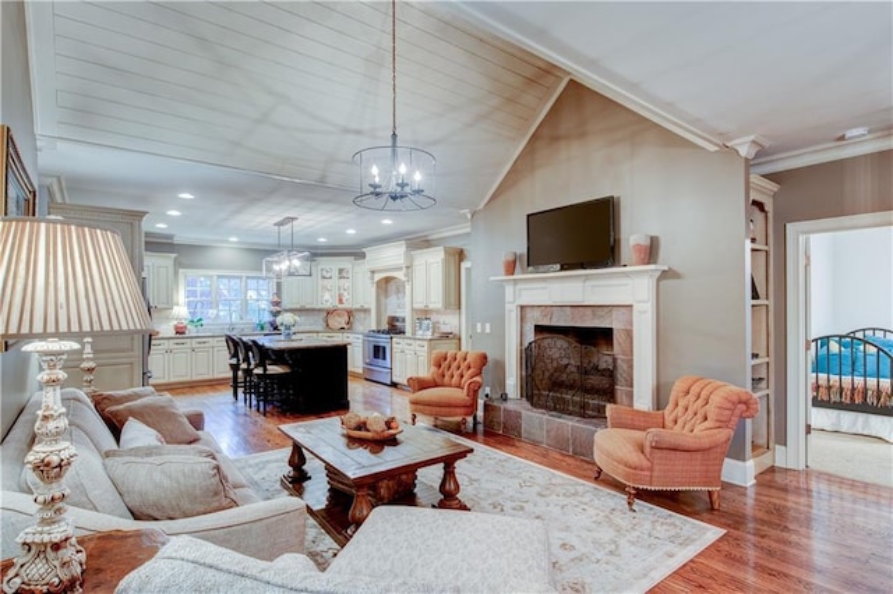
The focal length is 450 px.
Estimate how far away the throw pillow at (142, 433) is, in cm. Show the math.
Edge pixels: (118, 444), (164, 440)
True size ≈ 22.6 cm
Size in pixels = sqrt((164 - 118)^2 + (444 - 440)^2) = 46 px
Distance from the camera = focal length * true size / size in pixels = 450 * 22.6 / 46 = 221.1 cm
